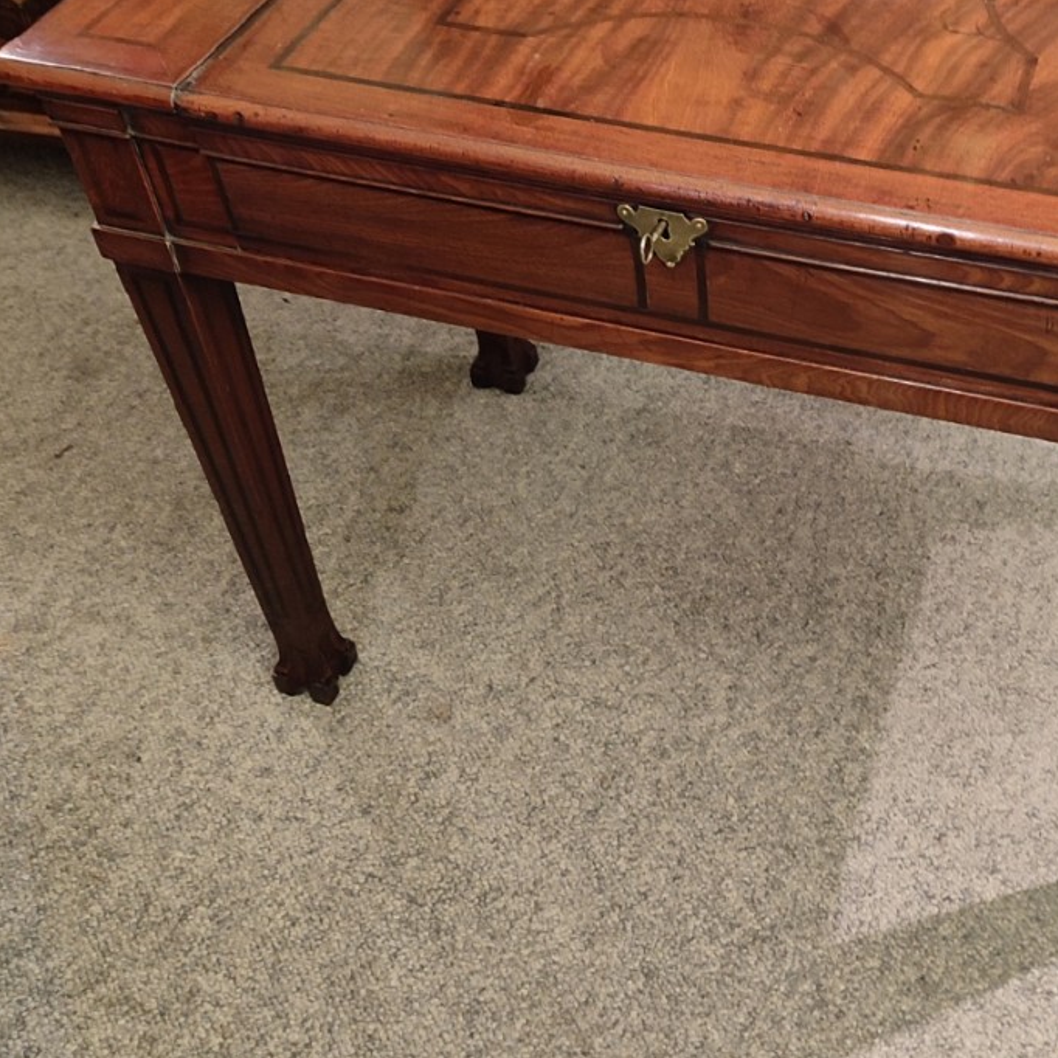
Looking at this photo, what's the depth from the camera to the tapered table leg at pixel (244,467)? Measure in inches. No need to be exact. 71 in
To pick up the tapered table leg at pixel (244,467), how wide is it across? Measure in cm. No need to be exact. 7 cm
